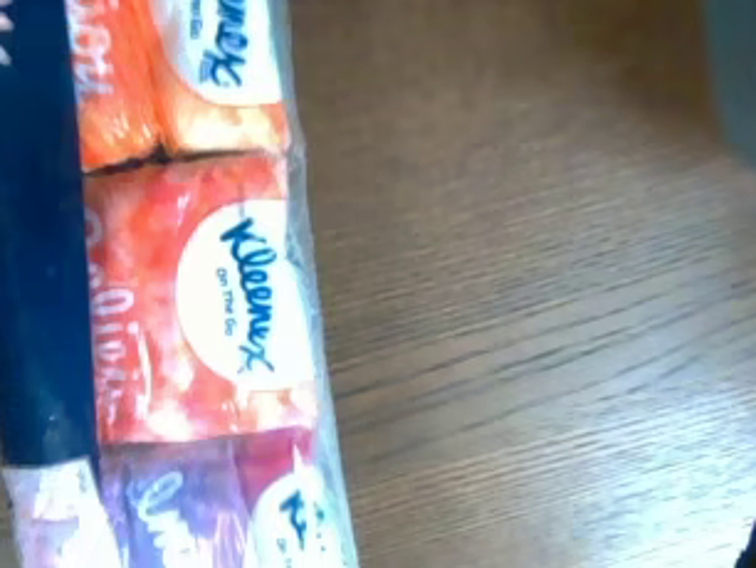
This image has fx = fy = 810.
The range from the camera to the red packet at pixel (196, 280) is 6 inches.
